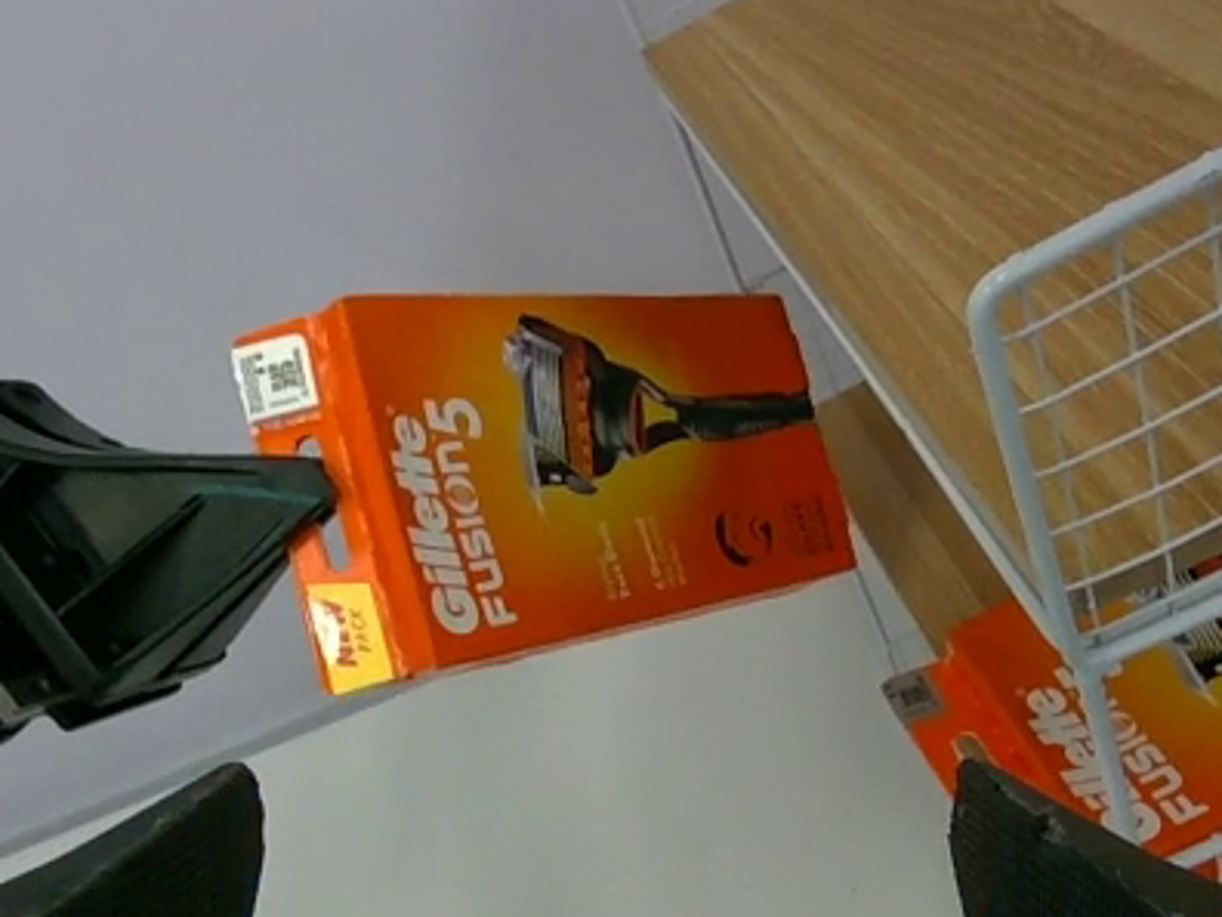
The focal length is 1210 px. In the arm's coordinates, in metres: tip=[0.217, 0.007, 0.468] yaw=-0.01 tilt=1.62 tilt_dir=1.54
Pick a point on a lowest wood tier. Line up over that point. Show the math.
Lowest wood tier: at (1026, 47)
Going straight down, the gripper lands: below the image
Error right in the image ≈ 0.100 m
Error up in the image ≈ 0.231 m
Image right, in the arm's axes = (cos(yaw), sin(yaw)) = (cos(-0.01), sin(-0.01)) = (1.000, -0.010)
Image up, in the arm's axes = (-sin(yaw), cos(yaw)) = (0.010, 1.000)
Move = error right × image right + error up × image up = 0.100 × (1.000, -0.010) + 0.231 × (0.010, 1.000) = (0.102, 0.230) m
Goal = tip + move = (0.217, 0.007) + (0.102, 0.230) = (0.319, 0.237) m
Length of the move = √(0.102² + 0.230²) = 0.252 m
Lined up before moving (within 0.02 m)? 0.252 ≥ 0.02, so no
